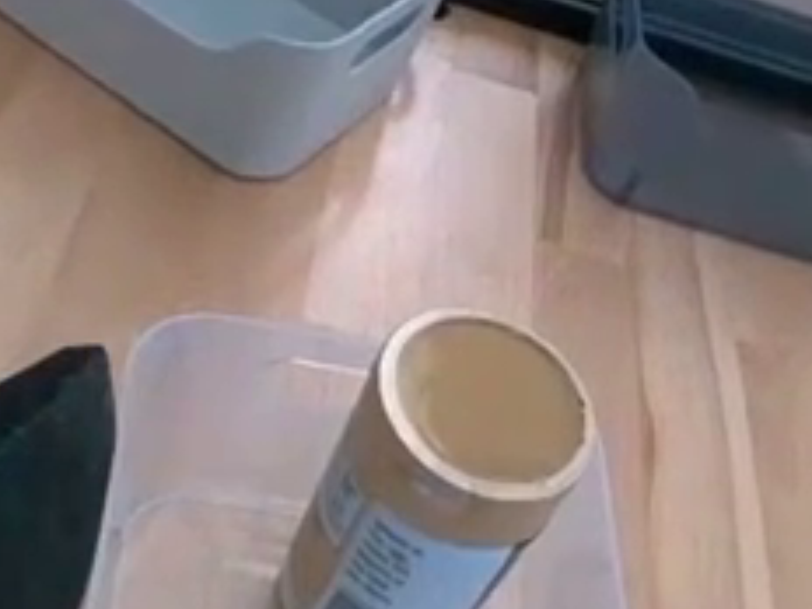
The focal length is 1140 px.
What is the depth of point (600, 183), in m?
0.55
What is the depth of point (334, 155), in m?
0.51
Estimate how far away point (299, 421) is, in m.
0.37
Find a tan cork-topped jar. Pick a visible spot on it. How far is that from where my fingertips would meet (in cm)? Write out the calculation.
Where the fingertips would meet: at (474, 410), depth ≈ 10.9 cm
Tan cork-topped jar: at (435, 502), depth ≈ 27.3 cm
Ahead = object depth - fingertip depth = 27.3 - 10.9 = 16.4 cm
Right of the fingertips ≈ 0.7 cm
Down from the fingertips ≈ 5.0 cm
Straight-line distance = sqrt(ahead^2 + right^2 + down^2) = sqrt(16.4^2 + 0.7^2 + 5.0^2) = 17.2 cm
